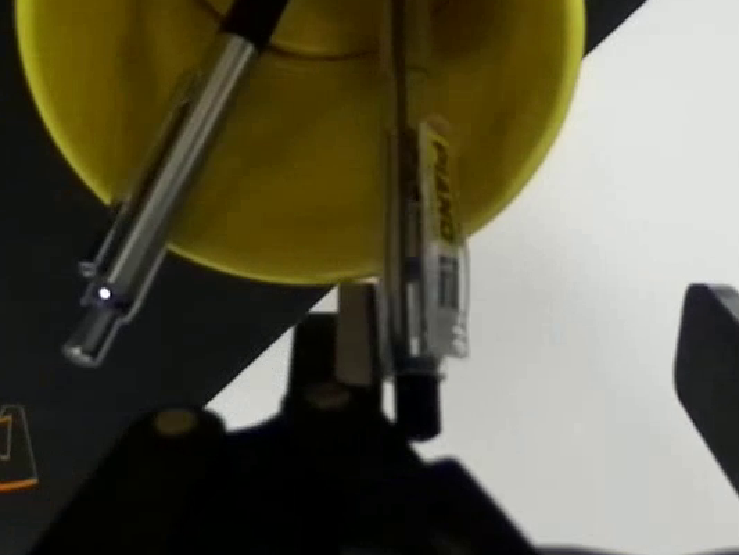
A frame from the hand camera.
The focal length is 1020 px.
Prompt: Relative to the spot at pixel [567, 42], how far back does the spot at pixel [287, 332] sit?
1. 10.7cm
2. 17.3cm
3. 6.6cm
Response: 2.

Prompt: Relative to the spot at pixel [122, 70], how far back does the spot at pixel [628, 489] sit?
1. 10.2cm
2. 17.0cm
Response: 2.

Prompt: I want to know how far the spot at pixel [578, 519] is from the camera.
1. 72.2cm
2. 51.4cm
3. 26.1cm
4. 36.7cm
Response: 4.

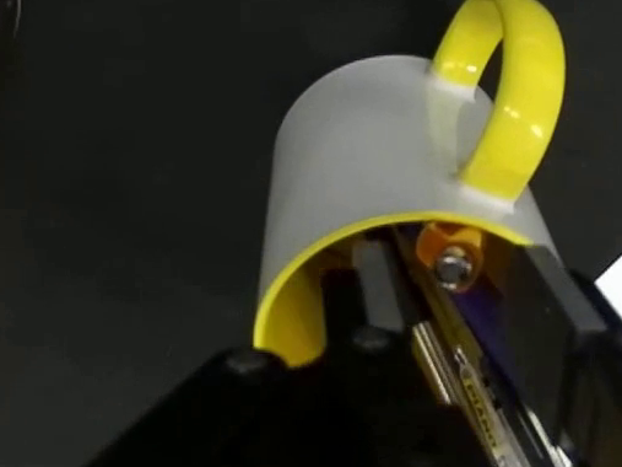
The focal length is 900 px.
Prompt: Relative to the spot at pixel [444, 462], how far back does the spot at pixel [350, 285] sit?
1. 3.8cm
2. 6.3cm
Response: 2.

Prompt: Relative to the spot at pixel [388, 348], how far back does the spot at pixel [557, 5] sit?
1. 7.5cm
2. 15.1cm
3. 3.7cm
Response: 2.

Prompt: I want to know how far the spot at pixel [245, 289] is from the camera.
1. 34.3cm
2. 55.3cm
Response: 1.

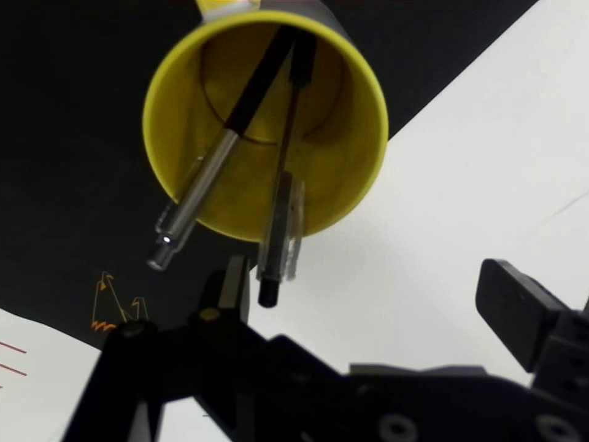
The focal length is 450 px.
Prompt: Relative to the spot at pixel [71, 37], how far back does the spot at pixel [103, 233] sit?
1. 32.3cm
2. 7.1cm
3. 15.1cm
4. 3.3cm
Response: 2.

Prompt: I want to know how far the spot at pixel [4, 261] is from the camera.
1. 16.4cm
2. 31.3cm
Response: 2.

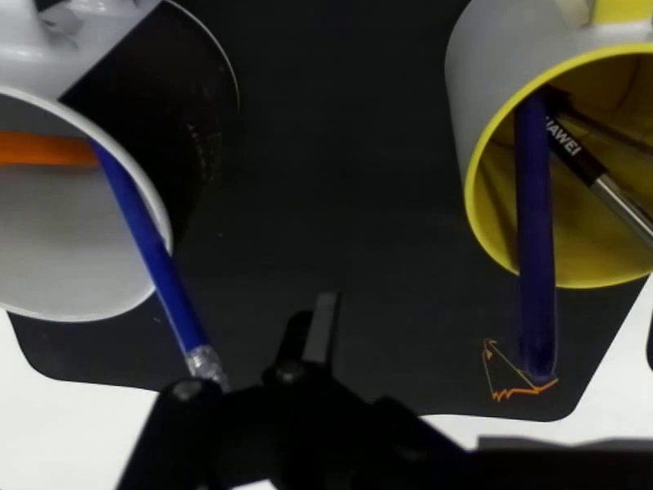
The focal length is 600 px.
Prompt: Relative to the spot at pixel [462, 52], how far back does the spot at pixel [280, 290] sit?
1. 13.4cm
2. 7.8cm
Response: 1.

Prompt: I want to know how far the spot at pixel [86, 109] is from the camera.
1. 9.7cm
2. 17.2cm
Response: 2.

